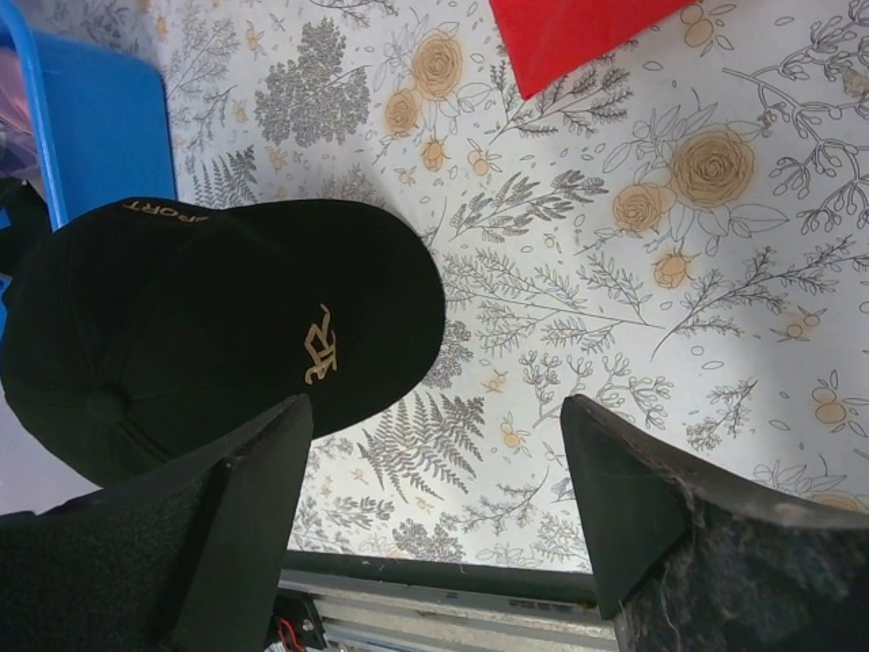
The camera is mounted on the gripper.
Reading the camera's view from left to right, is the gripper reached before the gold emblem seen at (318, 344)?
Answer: no
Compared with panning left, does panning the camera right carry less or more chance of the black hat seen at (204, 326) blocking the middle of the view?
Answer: less
